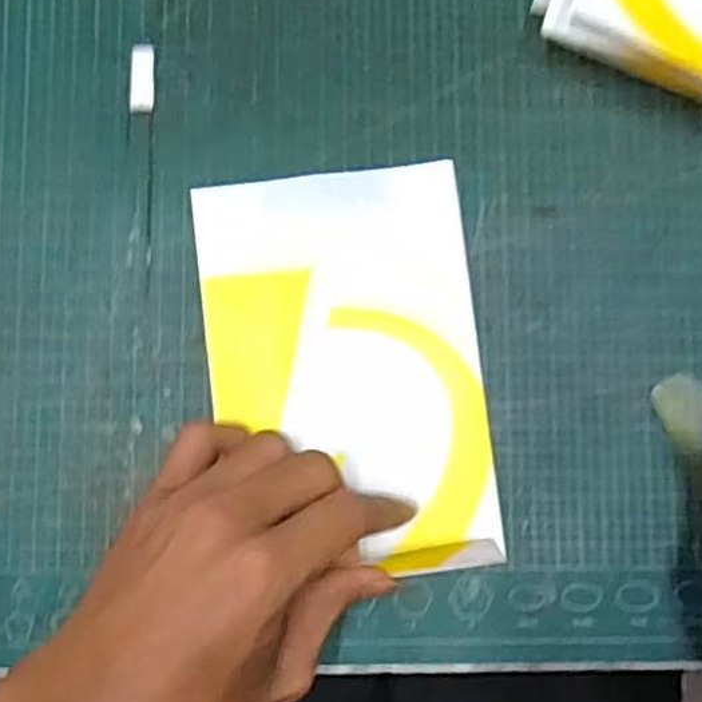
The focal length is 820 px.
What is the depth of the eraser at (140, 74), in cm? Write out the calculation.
Endpoints: (142, 43), (141, 113)
Real span: about 3.1 cm
Span in the image = sqrt((142 - 141)^2 + (113 - 43)^2) = 70 px
Distance from the camera = focal length * real span / span in the image = 820 * 3.1 / 70 = 36.3 cm
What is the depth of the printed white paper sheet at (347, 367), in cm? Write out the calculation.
Endpoints: (347, 171), (399, 574)
Real span: about 17.6 cm
Span in the image = sqrt((399 - 347)^2 + (574 - 171)^2) = 406 px
Distance from the camera = focal length * real span / span in the image = 820 * 17.6 / 406 = 35.5 cm
